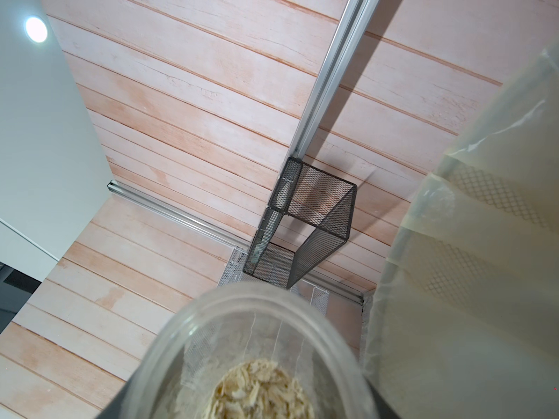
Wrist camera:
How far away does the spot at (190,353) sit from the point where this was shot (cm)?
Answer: About 7.5 centimeters.
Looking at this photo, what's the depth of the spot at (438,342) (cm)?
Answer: It's 16.7 centimeters away.
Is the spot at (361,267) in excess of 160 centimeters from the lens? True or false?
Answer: False
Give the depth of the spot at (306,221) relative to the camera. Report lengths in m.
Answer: Roughly 0.366 meters.
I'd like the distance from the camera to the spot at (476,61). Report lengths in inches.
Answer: 12.7 inches.
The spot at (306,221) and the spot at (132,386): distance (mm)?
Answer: Around 313 millimeters.
